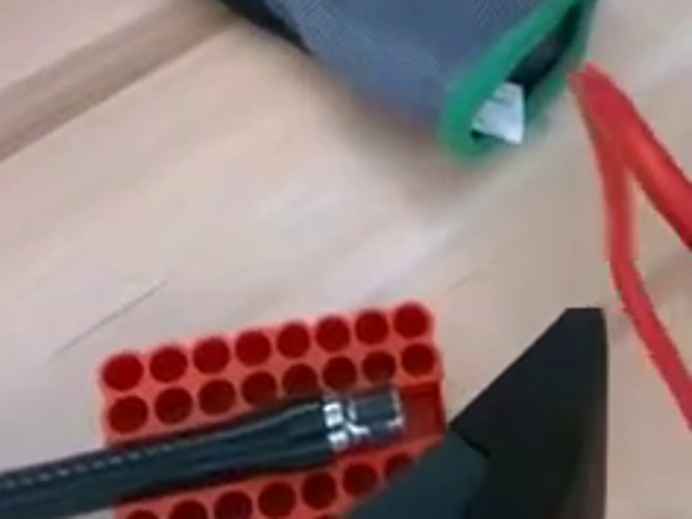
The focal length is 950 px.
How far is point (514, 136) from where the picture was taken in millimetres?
224

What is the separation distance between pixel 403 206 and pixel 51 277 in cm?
7.7

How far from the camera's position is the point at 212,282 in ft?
0.72

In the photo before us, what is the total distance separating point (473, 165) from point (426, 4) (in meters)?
0.04

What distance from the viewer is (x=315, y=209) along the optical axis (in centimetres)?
22.8

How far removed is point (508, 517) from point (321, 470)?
0.440ft

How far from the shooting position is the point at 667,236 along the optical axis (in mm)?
229

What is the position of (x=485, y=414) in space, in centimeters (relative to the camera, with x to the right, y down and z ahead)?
(1.1, 1.2, 7.7)

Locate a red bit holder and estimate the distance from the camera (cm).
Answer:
[262,385], 20.2 cm

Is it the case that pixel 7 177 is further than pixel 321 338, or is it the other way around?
pixel 7 177

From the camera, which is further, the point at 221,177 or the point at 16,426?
the point at 221,177

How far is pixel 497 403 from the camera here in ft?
0.26

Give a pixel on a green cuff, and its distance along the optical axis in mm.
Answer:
(540,27), 211 mm

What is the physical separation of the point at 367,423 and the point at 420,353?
2.4 cm

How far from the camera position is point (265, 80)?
238 millimetres

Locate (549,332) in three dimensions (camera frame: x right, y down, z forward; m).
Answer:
(0.021, 0.007, 0.095)

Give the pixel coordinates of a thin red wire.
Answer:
(620, 227)

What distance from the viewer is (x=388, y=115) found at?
237 mm

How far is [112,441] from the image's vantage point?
195 mm
